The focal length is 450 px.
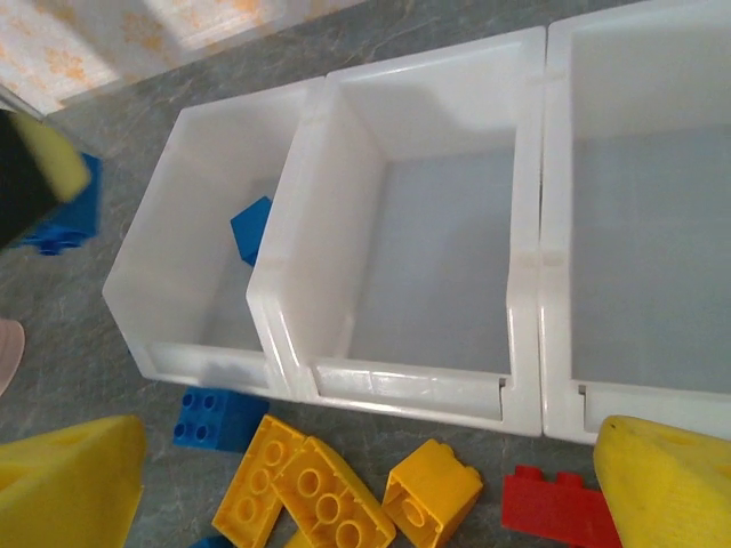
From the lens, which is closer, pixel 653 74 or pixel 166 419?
pixel 653 74

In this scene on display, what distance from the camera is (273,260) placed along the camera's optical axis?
21.6cm

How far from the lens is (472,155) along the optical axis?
28.8 cm

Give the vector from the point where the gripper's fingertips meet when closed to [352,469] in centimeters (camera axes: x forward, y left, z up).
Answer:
(14.4, 1.0, -7.1)

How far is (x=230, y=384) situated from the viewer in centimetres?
25.4

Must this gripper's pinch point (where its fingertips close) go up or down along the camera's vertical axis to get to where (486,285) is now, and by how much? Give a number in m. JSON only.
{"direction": "up", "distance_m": 0.026}

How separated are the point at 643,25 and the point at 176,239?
11.22 inches

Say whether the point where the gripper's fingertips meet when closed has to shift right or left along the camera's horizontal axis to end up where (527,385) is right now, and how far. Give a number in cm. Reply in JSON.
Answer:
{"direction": "right", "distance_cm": 6.0}

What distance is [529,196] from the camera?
17.5cm

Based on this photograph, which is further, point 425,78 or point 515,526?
point 425,78

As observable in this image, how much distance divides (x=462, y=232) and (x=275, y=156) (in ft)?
0.50

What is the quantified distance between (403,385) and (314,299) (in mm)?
64

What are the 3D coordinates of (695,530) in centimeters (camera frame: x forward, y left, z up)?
(6.7, -4.9, -3.9)

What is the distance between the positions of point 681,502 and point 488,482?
0.502 feet

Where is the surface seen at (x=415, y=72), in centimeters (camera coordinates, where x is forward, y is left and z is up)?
(23.9, -2.4, 10.6)

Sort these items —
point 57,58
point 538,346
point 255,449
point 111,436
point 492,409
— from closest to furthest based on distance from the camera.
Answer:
1. point 111,436
2. point 538,346
3. point 492,409
4. point 255,449
5. point 57,58

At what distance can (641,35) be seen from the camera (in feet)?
0.66

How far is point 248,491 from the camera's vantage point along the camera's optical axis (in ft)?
0.81

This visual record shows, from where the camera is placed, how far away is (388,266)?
278 millimetres

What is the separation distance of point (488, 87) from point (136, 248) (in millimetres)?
226

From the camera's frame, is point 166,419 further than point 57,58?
No

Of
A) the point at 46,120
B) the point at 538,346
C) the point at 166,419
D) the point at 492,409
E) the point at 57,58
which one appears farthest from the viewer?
the point at 46,120

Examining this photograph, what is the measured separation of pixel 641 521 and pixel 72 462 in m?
0.10

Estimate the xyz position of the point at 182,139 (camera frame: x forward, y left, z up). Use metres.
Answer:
(0.303, 0.128, 0.089)

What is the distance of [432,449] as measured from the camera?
211 mm

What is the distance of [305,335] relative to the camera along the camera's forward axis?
0.23 meters

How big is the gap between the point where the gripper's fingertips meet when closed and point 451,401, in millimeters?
110
